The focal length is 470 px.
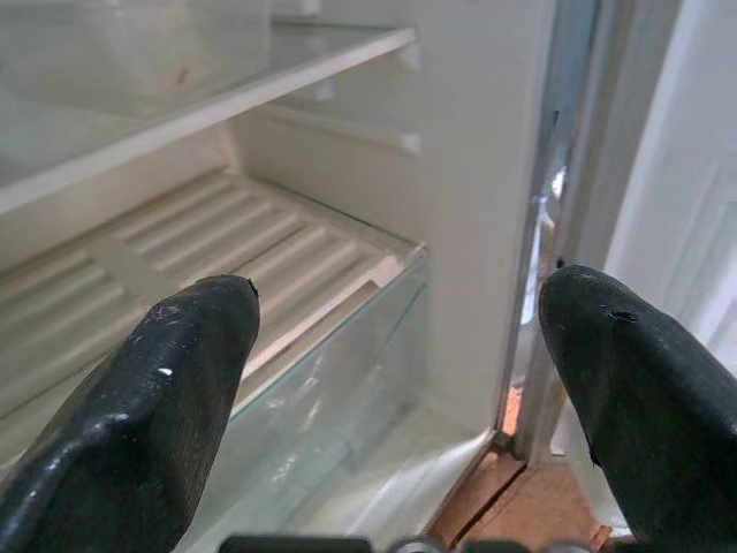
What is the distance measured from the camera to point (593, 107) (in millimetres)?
262

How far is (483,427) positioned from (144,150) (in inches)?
17.00

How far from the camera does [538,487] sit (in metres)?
0.51

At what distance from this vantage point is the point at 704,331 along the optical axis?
0.814 feet

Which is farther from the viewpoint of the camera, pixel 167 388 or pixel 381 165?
pixel 381 165

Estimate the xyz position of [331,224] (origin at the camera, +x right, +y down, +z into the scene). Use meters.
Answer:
(-0.033, -0.042, 0.396)

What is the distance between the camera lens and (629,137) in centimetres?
25.9

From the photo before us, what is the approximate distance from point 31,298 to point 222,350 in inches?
13.39

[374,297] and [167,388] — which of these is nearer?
[167,388]

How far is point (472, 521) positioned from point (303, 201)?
1.224 feet

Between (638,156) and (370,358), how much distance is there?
24.9cm

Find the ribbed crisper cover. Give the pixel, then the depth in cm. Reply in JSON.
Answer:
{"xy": [229, 248], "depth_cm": 37.6}

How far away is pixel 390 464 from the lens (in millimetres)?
484

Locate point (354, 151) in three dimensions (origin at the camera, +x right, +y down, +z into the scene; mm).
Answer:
(-14, -104, 398)

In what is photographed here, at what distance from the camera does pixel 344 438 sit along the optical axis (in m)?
0.44

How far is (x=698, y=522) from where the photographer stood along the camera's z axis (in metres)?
0.06

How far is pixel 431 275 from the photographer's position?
1.382 feet

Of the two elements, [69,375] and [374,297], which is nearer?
[69,375]
